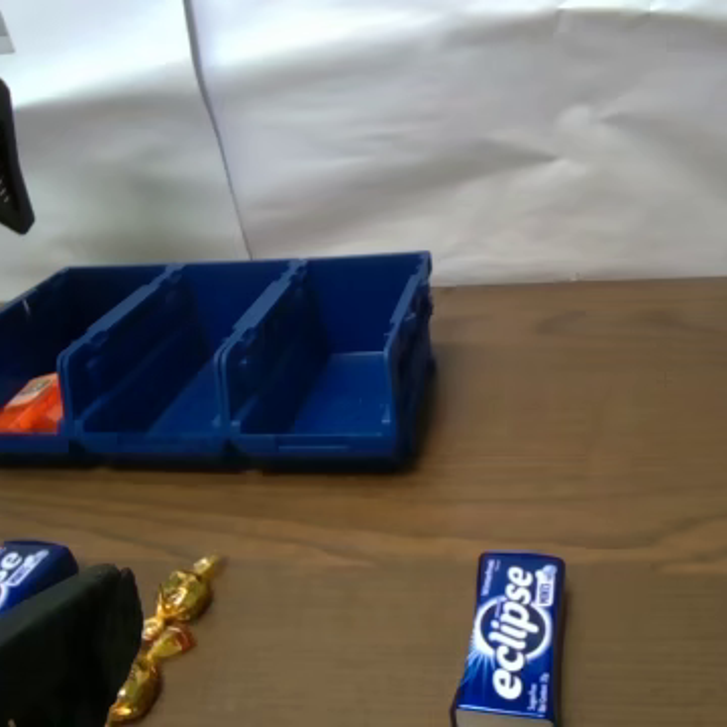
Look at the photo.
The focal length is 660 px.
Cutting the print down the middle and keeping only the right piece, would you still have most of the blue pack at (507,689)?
yes
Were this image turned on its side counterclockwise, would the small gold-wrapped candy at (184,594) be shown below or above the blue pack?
below
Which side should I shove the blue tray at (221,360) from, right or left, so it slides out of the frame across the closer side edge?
right
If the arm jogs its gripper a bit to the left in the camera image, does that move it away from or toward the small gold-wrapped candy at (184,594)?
toward
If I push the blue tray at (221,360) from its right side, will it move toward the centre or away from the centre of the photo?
away from the centre
